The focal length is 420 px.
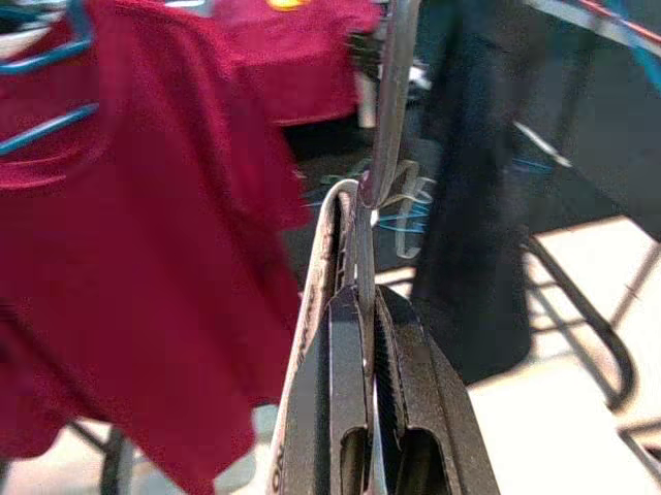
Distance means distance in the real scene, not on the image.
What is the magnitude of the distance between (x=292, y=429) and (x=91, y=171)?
1.346 ft

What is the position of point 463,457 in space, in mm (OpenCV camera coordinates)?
(20, 32, 62)

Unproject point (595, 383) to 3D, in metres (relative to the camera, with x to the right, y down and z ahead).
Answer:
(0.593, 0.318, 0.934)

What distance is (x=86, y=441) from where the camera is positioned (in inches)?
28.26

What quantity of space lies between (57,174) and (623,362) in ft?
3.237

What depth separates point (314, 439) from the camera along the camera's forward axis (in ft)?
0.211

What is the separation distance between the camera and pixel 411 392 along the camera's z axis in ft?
0.231

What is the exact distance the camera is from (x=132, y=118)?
0.406 metres

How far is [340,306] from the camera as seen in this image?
8.8cm

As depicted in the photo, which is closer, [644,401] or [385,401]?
[385,401]

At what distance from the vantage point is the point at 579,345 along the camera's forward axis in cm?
100.2

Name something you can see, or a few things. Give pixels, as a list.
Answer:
- grey hanger (387,123)

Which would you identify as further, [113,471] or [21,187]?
[113,471]

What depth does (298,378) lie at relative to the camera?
74 millimetres

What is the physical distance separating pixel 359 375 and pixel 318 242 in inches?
3.25

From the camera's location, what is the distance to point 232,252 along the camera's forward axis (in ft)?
1.804

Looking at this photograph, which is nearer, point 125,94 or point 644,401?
point 125,94

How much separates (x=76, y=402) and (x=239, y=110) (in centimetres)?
38.6
